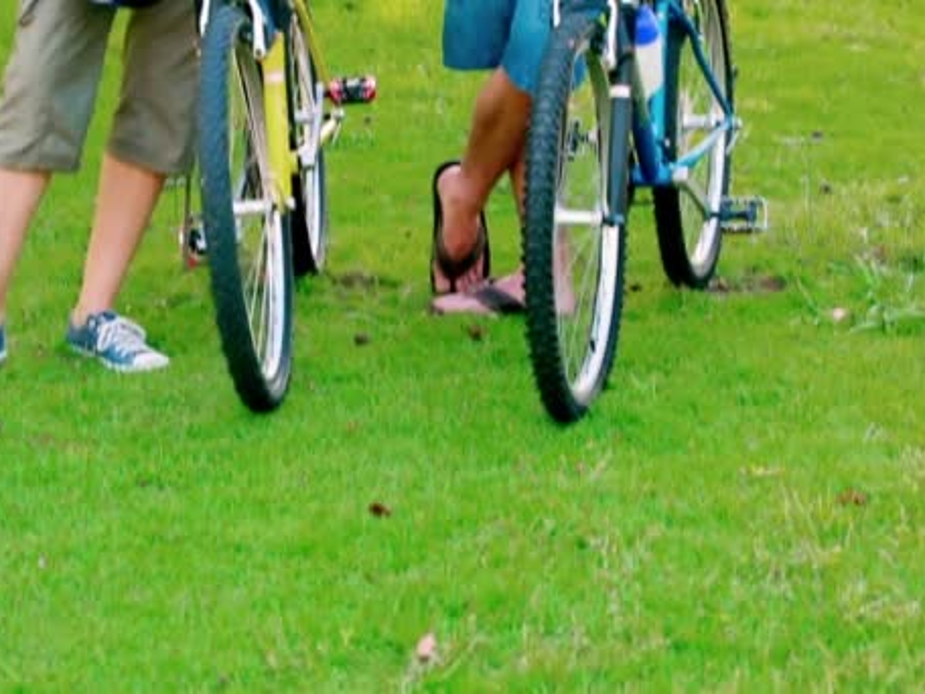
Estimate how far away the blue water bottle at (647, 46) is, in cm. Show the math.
Endpoints: (647, 5), (649, 98)
Actual size ≈ 23.7 cm
Size in pixels = √((649 − 647)² + (98 − 5)²) = 93 px
Focal length ≈ 2210 px
Distance from the camera = focal length × actual size / size in pixels = 2210 × 23.7 / 93 = 563.2 cm
